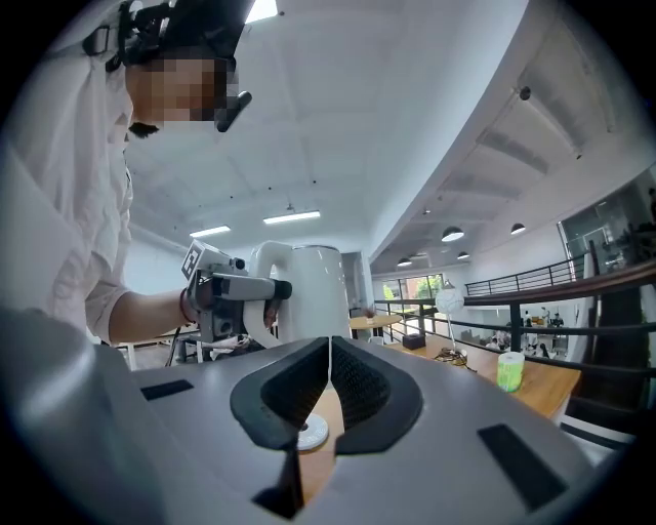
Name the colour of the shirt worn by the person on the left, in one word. white
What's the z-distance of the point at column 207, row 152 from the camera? 2.10m.
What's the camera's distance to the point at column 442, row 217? 4.40m.
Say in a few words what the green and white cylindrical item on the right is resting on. on the wooden table
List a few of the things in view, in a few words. person, white kettle, gripper, table, railing, ceiling lights
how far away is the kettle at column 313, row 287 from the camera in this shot 0.23m.
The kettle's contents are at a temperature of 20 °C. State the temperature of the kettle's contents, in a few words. 20 °C
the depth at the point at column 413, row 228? 5.28m.
